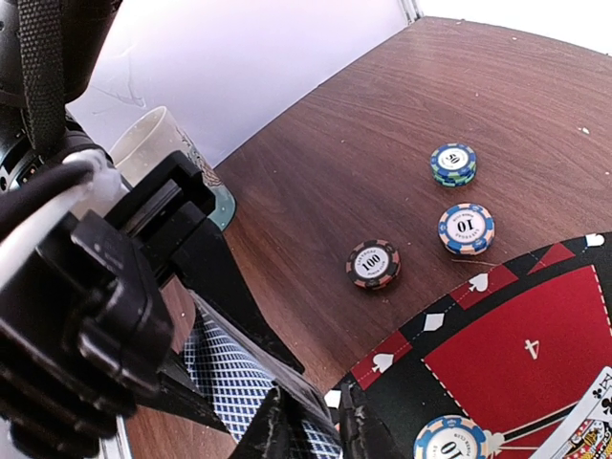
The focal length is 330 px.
Can you tell how far point (233, 376) is from the camera in cm? Reply in plain English.
Estimated at 11.2 centimeters.
Estimate the distance from the camera to point (570, 297). Measure in cm. Reply in plain English.
Point (570, 297) sits about 15.8 centimeters away.
How far is point (161, 446) away from point (506, 286) in cm? Reply in plain English.
It's about 30.7 centimeters.
Let me know the depth of point (297, 194). Measure in cm. Reply in plain English.
33.4 centimeters from the camera.
If I'm looking through this camera, how far away is point (506, 286) in cm? Reply in plain English.
It's about 18.6 centimeters away.
